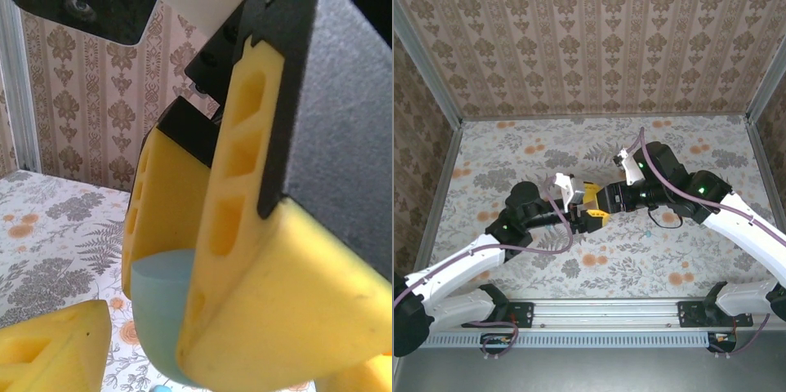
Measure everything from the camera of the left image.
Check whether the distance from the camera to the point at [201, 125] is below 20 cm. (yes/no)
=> Yes
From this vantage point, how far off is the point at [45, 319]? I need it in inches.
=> Roughly 3 in
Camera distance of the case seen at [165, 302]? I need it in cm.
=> Roughly 7 cm
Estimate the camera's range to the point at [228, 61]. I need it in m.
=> Roughly 0.10 m
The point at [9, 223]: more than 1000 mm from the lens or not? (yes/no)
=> No
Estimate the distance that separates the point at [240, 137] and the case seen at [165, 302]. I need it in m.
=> Roughly 0.04 m
